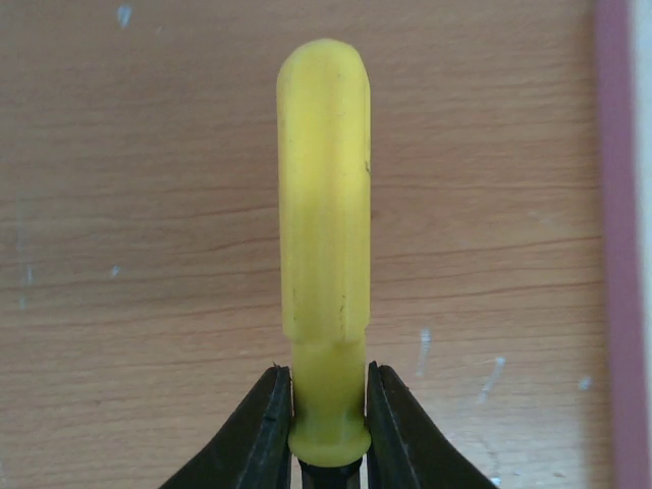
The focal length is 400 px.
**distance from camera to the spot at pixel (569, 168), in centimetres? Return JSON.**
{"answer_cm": 16.3}

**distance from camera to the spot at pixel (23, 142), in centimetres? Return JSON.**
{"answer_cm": 16.6}

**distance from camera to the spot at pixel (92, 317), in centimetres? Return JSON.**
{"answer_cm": 16.3}

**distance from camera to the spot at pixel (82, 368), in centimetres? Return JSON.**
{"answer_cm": 16.2}

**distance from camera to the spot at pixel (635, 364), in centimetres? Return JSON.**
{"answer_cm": 15.7}

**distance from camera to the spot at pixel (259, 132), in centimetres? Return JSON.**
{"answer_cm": 16.5}

